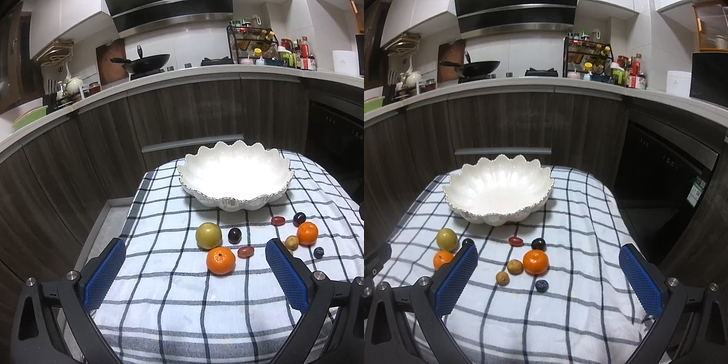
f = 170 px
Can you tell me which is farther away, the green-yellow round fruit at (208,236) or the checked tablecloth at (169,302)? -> the green-yellow round fruit
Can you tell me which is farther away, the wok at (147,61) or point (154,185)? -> the wok at (147,61)
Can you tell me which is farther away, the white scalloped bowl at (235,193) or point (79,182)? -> point (79,182)
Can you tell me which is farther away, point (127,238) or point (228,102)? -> point (228,102)
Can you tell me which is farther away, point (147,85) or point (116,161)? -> point (116,161)
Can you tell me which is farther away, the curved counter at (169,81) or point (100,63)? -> point (100,63)
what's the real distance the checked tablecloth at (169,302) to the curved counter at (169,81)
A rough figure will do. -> 87cm
